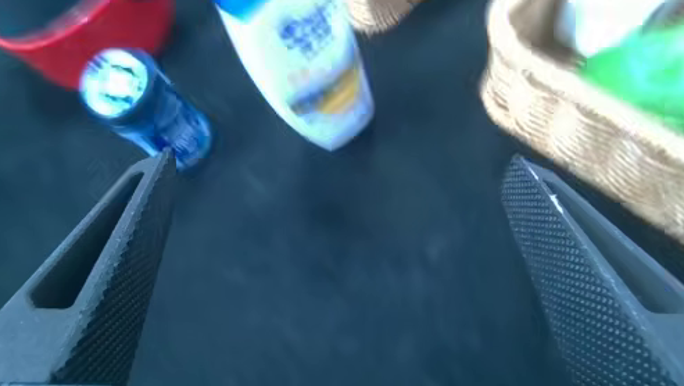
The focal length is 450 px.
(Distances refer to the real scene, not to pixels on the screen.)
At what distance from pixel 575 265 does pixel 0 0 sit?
17.73 inches

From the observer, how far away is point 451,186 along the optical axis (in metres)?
0.277

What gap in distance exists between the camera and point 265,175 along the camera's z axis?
1.007 feet

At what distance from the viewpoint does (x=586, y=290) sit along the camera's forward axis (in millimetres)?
94

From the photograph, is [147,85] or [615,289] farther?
[147,85]

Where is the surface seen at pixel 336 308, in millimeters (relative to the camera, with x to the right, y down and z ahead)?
(-4, 68, 266)

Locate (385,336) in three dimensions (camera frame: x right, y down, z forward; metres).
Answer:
(0.024, 0.080, 0.255)

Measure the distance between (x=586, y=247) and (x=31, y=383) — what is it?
102 mm

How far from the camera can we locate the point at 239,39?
203 mm

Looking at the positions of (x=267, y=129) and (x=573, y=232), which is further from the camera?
(x=267, y=129)

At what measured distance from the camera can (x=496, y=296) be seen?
0.822ft

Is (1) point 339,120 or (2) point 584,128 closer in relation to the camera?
(2) point 584,128

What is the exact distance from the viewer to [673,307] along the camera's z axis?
0.086m

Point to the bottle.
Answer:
(289, 34)

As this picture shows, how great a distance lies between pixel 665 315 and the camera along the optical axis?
0.269 feet

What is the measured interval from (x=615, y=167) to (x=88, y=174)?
1.167ft

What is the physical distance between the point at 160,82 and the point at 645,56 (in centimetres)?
25.4

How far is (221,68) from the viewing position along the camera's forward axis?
1.147 ft
